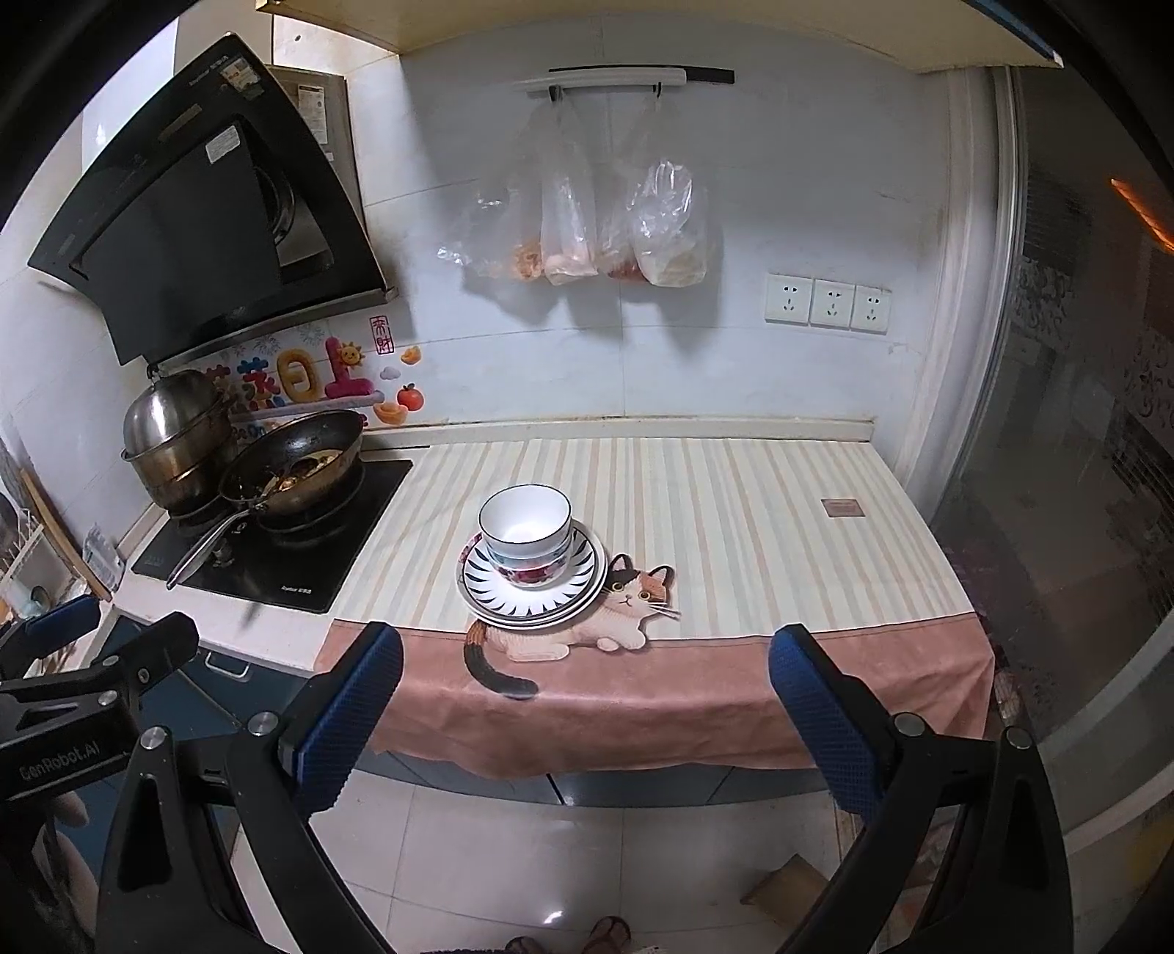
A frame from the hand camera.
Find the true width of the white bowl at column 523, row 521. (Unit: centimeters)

11.4

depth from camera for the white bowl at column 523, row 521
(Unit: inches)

22.6

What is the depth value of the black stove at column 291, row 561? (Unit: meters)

0.670

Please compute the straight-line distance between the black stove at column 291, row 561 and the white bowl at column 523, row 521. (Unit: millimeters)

456

